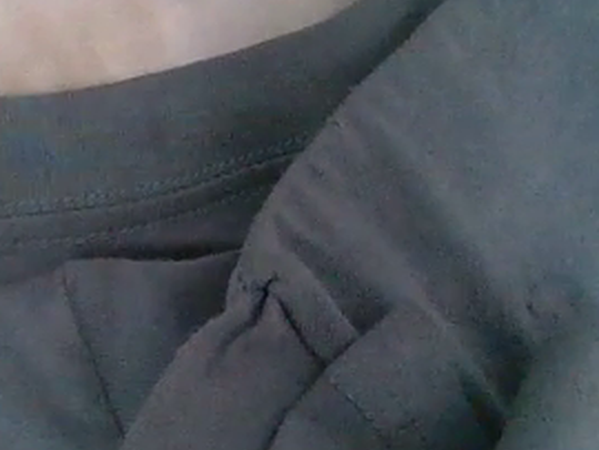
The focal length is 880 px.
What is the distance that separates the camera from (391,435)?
0.182m

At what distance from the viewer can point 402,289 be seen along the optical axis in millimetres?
188

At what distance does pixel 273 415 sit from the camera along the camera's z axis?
0.174 metres

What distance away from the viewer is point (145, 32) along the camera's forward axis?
0.605ft

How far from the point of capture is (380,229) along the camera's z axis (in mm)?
186

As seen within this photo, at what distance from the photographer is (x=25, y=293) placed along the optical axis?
0.544 feet

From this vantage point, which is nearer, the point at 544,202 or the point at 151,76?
the point at 151,76

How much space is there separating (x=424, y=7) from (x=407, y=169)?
1.66 inches

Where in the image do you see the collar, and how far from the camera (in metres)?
(96, 162), 0.176 metres

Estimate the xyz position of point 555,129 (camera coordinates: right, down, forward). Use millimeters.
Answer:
(55, -21, 204)

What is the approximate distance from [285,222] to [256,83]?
33 mm

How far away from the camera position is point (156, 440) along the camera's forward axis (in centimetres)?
16.2

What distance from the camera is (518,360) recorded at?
0.199 metres

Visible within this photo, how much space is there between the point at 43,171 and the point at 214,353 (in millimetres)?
50

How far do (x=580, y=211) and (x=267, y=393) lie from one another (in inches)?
3.31

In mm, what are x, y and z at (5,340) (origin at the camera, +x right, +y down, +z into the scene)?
(-57, 22, 162)
